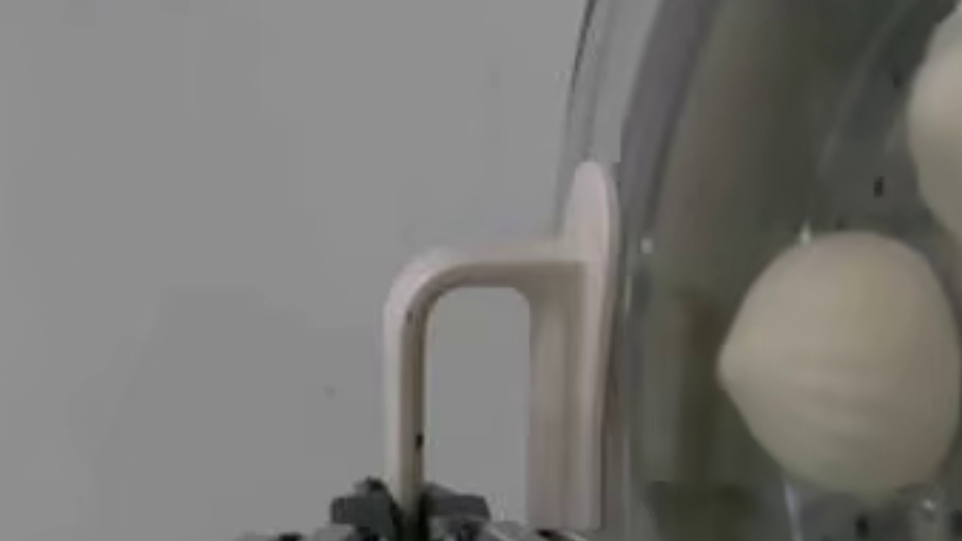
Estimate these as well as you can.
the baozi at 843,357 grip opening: 6 centimeters
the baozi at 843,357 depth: 26 centimeters
